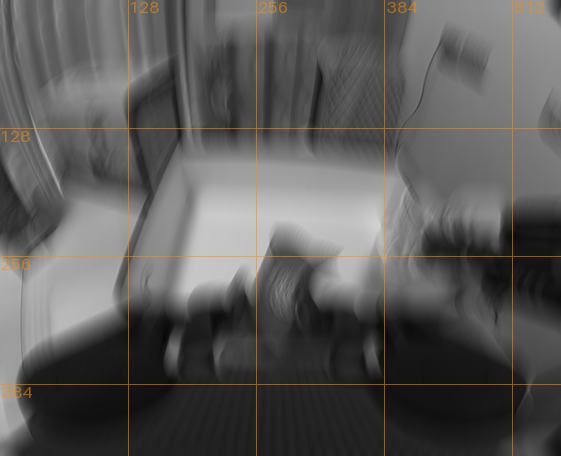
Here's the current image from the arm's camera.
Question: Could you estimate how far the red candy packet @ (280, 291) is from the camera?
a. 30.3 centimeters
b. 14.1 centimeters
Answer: b

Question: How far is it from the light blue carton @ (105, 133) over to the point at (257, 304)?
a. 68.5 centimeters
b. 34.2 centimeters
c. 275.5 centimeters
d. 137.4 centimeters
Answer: b

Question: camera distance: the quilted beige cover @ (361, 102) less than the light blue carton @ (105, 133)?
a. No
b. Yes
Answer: a

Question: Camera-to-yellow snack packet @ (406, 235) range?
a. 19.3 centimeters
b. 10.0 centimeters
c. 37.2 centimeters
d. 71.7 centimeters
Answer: a

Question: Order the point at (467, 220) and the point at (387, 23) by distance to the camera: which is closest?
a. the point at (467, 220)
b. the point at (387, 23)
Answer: a

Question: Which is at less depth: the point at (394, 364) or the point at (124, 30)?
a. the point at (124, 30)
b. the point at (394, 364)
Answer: b

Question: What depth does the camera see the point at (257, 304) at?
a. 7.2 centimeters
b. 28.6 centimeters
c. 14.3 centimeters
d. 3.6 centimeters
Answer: c

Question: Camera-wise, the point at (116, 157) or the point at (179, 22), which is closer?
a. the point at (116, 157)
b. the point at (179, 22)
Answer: a

